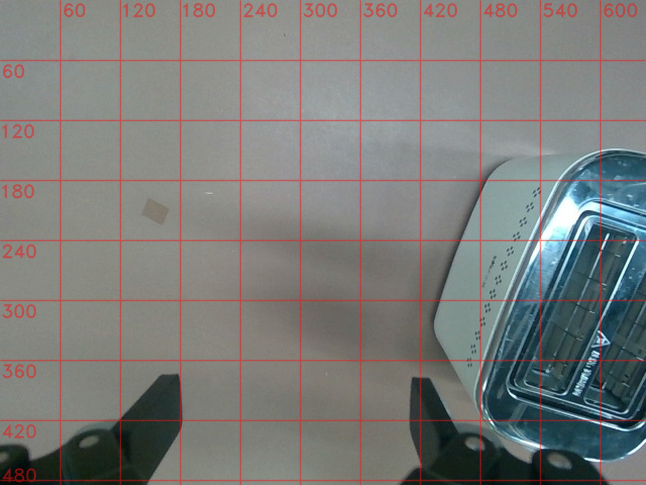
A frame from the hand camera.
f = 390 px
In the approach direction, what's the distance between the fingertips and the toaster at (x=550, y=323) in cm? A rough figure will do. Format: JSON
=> {"estimate_cm": 14}
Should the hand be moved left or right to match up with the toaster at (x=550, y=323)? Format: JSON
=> {"estimate": "right"}
